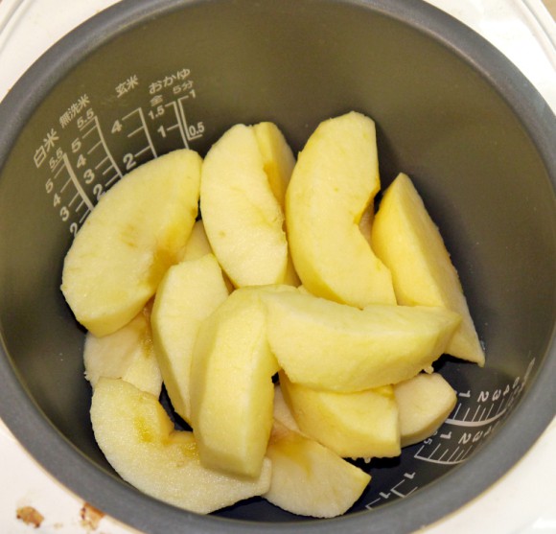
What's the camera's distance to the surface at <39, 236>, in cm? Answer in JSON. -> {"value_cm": 45.3}
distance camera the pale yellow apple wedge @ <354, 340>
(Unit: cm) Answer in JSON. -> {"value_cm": 41.4}
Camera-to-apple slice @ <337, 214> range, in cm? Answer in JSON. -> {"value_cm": 45.5}
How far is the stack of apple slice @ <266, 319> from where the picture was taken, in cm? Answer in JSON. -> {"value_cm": 42.0}
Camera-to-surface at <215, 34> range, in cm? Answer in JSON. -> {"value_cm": 46.2}
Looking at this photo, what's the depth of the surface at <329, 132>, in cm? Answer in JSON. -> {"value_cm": 46.9}
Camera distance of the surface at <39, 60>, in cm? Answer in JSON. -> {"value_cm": 43.2}
